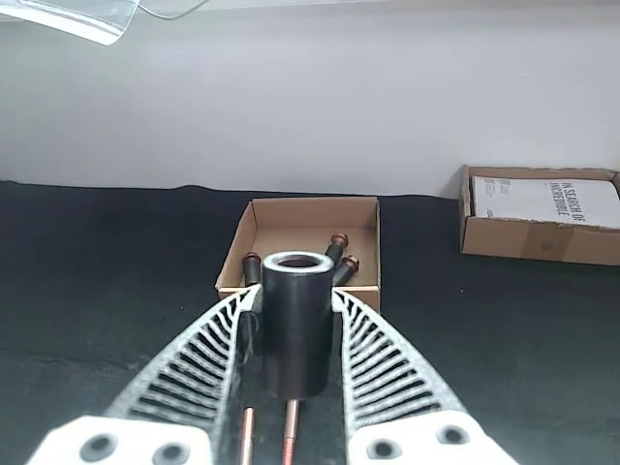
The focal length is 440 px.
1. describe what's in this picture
A ribbed white gripper holds a black cylinder in front of an open cardboard box with a few dark parts in it, with another box holding a printed white item off to the right.
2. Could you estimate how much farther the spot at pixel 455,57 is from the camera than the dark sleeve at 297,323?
36.5 centimetres
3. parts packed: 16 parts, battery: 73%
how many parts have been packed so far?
16 parts have been packed so far.
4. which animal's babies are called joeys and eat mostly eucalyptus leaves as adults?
That's the koala.
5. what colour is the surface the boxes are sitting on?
Black
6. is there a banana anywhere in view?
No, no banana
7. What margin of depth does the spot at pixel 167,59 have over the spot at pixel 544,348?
16.6 centimetres
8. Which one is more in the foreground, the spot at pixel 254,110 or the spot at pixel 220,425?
the spot at pixel 220,425
